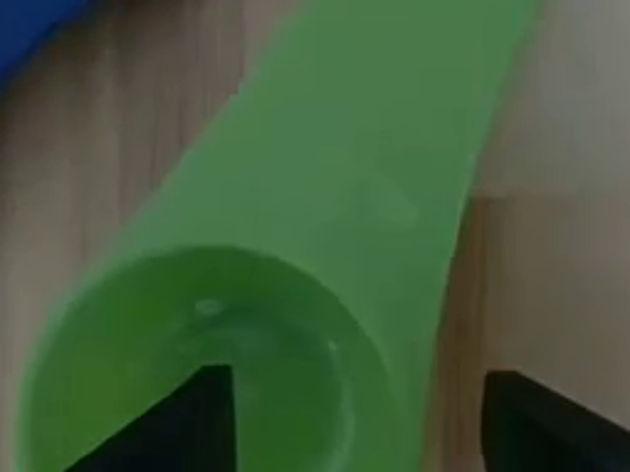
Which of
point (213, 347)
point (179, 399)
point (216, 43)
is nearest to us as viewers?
point (179, 399)

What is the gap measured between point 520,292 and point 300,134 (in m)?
0.047

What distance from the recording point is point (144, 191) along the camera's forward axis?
0.454ft

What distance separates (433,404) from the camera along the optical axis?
0.132 metres

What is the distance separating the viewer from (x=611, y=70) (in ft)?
0.412

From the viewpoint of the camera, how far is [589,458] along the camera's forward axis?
77mm

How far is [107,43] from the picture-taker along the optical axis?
13.9cm

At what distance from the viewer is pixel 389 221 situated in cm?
10.3

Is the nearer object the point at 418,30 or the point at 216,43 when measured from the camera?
the point at 418,30

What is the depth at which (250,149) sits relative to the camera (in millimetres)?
105

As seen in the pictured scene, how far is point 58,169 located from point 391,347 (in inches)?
2.90

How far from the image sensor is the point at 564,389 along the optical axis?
0.420 feet

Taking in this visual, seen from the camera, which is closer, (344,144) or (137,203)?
(344,144)

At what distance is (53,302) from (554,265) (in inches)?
3.39

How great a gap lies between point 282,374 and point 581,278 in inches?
2.02

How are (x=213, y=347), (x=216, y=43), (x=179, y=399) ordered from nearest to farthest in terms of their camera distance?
(x=179, y=399) → (x=213, y=347) → (x=216, y=43)

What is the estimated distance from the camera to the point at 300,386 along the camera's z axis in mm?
110

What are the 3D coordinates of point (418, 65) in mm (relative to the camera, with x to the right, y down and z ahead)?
(14, -23, 112)

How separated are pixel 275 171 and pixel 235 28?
42 millimetres

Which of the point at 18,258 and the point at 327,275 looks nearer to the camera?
the point at 327,275

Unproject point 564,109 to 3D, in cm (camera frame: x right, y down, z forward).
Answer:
(3.9, -2.0, 12.7)

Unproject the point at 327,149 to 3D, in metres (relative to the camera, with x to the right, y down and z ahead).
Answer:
(0.002, -0.011, 0.105)

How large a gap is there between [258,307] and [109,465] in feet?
0.129
